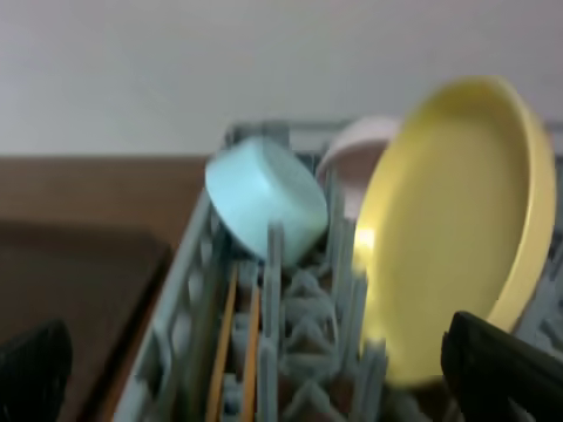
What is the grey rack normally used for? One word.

Drying

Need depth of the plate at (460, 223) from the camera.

9.6 inches

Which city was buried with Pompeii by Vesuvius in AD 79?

Herculaneum

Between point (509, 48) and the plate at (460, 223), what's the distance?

16.7 inches

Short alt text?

Colourful dishes in a grey drying rack

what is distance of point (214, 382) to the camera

9.8 inches

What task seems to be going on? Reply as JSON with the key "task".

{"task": "loading or unloading a dish rack"}

